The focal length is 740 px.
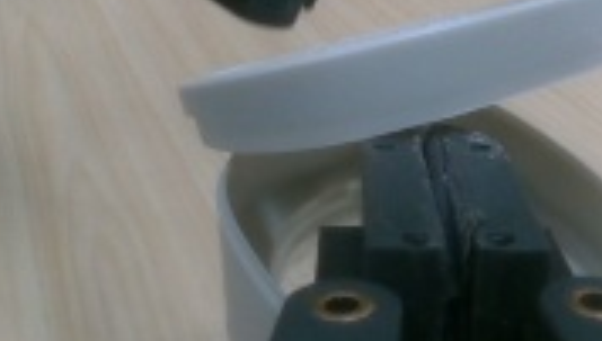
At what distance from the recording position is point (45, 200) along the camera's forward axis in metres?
0.309

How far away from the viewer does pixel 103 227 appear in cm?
29.6

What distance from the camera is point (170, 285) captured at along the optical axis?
10.69 inches

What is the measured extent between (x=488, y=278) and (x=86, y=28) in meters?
0.384

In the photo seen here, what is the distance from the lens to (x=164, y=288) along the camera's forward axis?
10.62 inches

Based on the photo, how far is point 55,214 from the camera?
0.990 feet

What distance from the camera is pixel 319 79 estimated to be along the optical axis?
108mm

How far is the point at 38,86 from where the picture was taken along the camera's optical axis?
37.5 centimetres

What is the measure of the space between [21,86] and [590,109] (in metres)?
0.282

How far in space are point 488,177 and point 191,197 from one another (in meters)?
0.228

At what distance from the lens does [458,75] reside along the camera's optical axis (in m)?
0.106

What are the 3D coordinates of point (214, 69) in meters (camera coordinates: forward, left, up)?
(0.385, 0.044, 0.053)

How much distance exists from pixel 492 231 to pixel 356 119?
0.120 ft

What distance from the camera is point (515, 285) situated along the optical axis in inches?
2.98

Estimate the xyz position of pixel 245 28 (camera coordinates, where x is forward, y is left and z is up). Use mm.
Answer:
(420, 31, 81)

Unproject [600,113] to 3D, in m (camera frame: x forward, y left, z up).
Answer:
(0.348, -0.147, 0.028)
